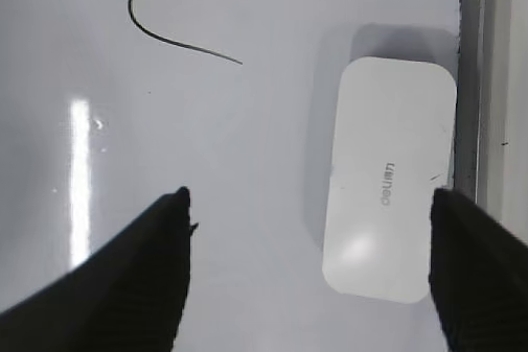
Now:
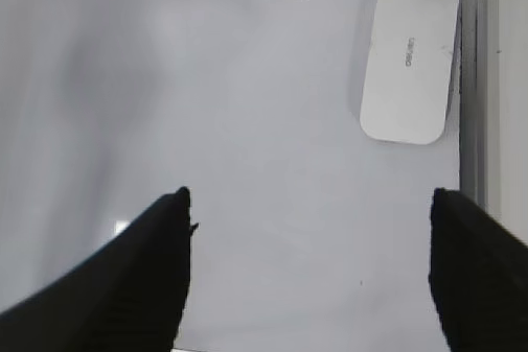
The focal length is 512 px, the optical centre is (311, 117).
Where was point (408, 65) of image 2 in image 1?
[385, 204]
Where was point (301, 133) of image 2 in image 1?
[243, 257]
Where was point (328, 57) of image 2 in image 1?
[273, 153]
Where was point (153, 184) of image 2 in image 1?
hidden
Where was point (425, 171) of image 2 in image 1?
[406, 314]
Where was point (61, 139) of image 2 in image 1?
out of view
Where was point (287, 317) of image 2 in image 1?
out of view
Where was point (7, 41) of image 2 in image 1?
out of view
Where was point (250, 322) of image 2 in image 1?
out of view
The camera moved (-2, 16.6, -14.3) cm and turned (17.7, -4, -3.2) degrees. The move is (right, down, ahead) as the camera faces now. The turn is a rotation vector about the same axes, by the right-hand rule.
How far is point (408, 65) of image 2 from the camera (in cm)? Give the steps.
In image 1: (385, 204)
Lens distortion: small
With the camera's turn undone = (385, 204) rotated by (-17.7, 4, 3.2) degrees = (422, 390)
Shift in y = 390 - 65 = 325 px
Pixels from centre = 390 - 117 = 273 px
Depth = (focal length × move down - pixels from centre × move ahead) / shift = (512 × 16.6 - 273 × (-14.3)) / 325 = (8499.2 - (-3903.9)) / 325 = 12403.1 / 325 = 38.2 cm
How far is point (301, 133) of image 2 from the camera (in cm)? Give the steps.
In image 1: (243, 257)
Lens distortion: small
With the camera's turn undone = (243, 257) rotated by (-17.7, 4, 3.2) degrees = (258, 443)
Shift in y = 443 - 133 = 310 px
Pixels from centre = 443 - 117 = 326 px
Depth = (focal length × move down - pixels from centre × move ahead) / shift = (512 × 16.6 - 326 × (-14.3)) / 310 = (8499.2 - (-4661.8)) / 310 = 13161 / 310 = 42.5 cm
